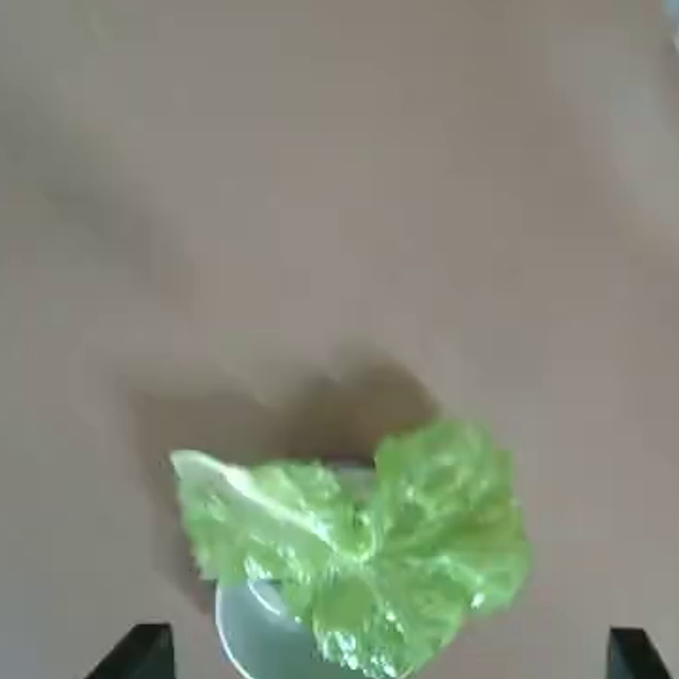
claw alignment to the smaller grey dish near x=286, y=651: 68 mm left, then 100 mm down
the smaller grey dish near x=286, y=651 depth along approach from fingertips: 195 mm
